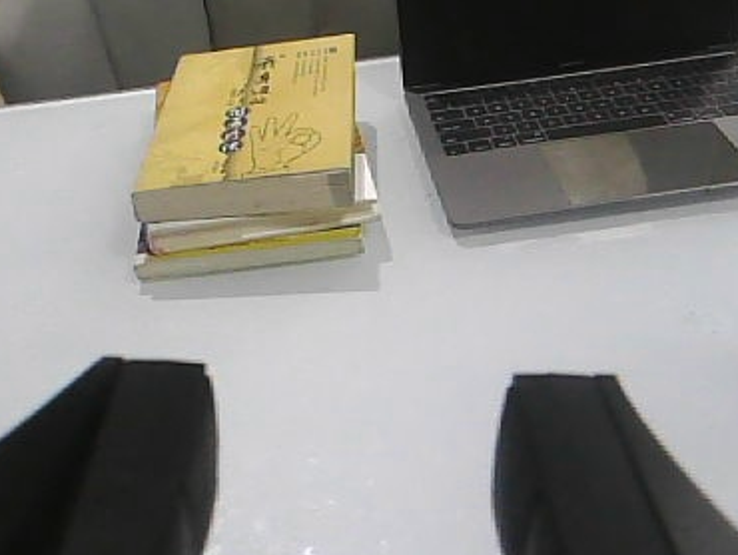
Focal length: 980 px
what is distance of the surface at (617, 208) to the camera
about 67.6cm

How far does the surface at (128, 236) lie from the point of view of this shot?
about 70.4cm

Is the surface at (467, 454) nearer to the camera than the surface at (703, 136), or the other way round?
the surface at (467, 454)

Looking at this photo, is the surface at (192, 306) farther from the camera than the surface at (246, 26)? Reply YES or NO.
NO

